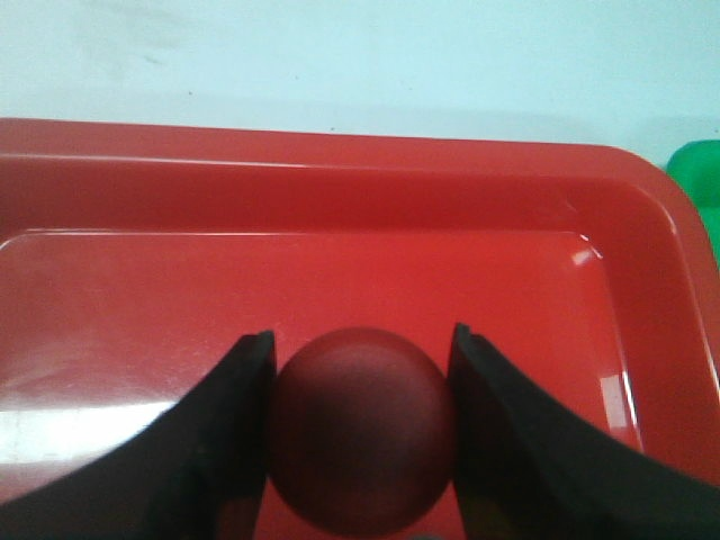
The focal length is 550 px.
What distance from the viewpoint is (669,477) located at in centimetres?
6.8

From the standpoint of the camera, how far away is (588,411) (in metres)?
0.203

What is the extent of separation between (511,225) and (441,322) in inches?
1.88

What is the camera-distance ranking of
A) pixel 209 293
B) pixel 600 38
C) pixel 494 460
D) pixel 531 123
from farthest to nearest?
pixel 600 38
pixel 531 123
pixel 209 293
pixel 494 460

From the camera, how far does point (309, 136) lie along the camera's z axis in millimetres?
178

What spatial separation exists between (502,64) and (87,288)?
7.65 inches

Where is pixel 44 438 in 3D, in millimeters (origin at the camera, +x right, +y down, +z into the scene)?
(-91, 56, 160)

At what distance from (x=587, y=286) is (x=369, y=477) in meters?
0.152

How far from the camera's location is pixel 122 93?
8.00 inches

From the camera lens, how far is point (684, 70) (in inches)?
10.93

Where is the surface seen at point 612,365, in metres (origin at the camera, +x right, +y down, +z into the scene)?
(0.095, 0.045, 0.210)

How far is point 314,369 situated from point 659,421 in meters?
0.153

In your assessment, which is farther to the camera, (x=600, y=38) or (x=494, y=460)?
(x=600, y=38)

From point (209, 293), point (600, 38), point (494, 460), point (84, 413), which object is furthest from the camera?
point (600, 38)

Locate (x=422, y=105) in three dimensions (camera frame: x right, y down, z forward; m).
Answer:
(0.026, -0.059, 0.233)

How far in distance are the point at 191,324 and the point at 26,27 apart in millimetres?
127

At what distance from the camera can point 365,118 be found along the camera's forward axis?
0.224 m

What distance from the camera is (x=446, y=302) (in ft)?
0.667

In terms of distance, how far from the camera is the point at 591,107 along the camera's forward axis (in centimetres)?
25.6

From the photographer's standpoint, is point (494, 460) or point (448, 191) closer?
point (494, 460)

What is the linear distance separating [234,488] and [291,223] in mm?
115

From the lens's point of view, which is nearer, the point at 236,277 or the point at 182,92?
the point at 236,277

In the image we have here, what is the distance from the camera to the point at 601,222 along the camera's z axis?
0.212 meters
